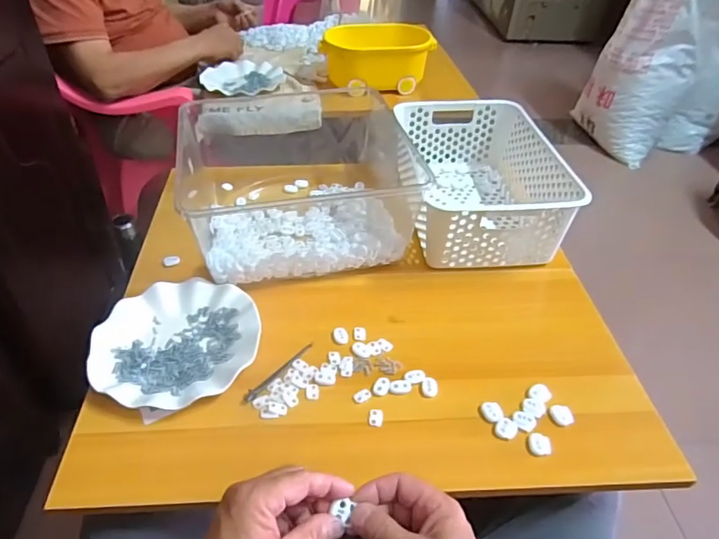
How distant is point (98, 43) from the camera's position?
1053mm

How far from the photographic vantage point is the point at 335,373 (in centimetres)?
56.5

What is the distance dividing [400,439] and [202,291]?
300 mm

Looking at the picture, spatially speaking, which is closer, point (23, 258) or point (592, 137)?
point (23, 258)

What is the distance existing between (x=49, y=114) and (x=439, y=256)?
74.1 centimetres

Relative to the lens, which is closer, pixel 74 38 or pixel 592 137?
pixel 74 38

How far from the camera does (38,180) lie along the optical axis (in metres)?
0.867

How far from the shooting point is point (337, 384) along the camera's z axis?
21.84 inches

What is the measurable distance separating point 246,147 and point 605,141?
152.5cm

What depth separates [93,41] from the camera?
104.7cm

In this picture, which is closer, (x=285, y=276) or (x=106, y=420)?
(x=106, y=420)

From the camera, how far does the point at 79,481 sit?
457mm

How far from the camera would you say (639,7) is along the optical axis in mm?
1777

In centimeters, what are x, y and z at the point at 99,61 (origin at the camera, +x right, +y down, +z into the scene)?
(-54.8, -43.7, 105.1)

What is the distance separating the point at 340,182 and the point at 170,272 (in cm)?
32.3

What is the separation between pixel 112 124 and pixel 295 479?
112.5 centimetres

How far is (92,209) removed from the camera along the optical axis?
3.485 feet

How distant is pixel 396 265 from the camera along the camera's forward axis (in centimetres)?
71.0

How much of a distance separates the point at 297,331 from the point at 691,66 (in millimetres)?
1870

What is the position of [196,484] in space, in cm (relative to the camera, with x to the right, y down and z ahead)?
(-15.2, 19.9, 46.8)

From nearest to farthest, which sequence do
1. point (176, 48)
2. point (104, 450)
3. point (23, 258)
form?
point (104, 450) < point (23, 258) < point (176, 48)

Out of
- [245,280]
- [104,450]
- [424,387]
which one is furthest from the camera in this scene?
[245,280]

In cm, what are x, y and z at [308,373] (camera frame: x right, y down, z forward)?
(-5.7, 11.5, 56.2)
